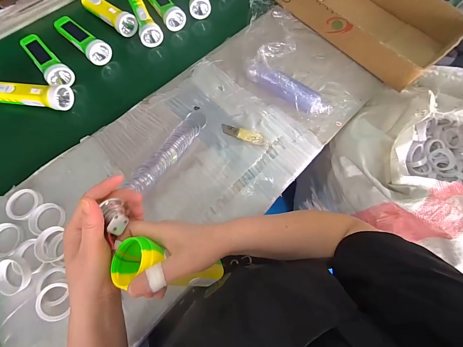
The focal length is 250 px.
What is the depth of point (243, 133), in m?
0.511
